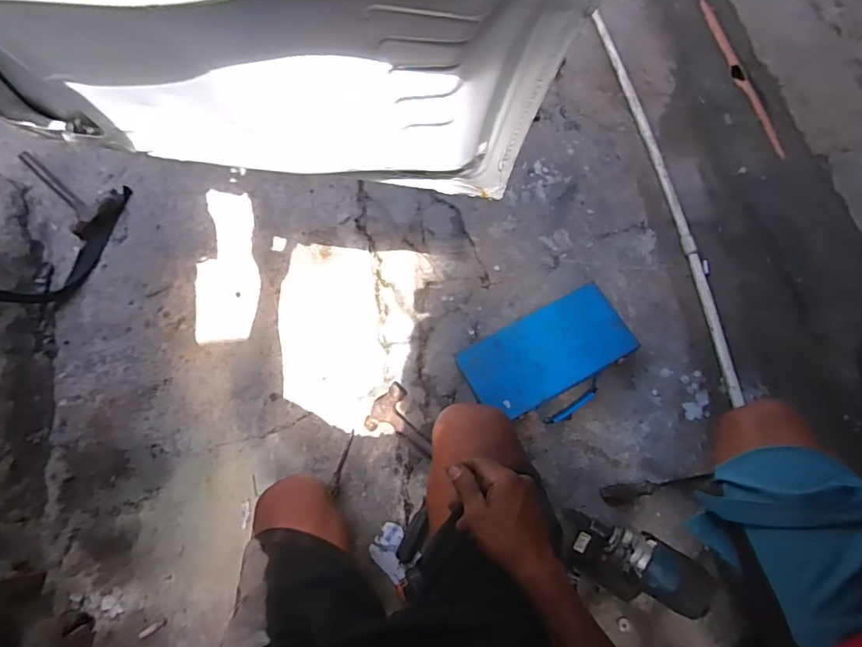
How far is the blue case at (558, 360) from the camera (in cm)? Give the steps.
Opposite edges: (473, 393), (619, 316)
Real span ≈ 29.9 cm
Span in the image = √((619 − 473)² + (393 − 316)²) = 165 px
Focal length ≈ 500 px
Distance from the camera = focal length × real span / span in the image = 500 × 29.9 / 165 = 90.6 cm
